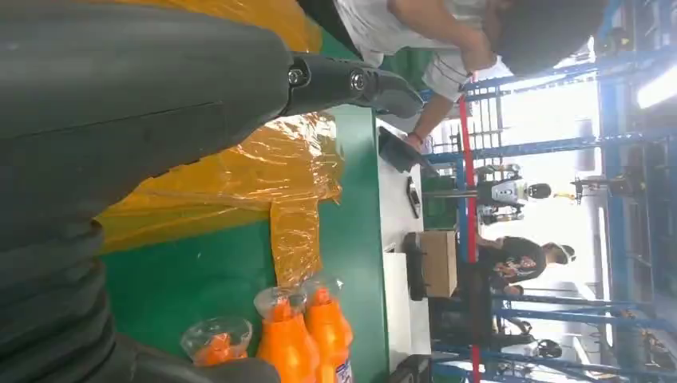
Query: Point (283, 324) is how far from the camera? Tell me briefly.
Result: Around 0.383 metres.
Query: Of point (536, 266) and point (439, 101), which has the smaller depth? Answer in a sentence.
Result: Point (439, 101) is in front.
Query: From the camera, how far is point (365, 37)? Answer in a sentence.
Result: It's about 0.918 metres away.
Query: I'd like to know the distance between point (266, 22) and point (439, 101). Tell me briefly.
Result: approx 0.695 metres
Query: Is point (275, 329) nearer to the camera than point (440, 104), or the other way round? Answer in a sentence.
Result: That would be point (275, 329).
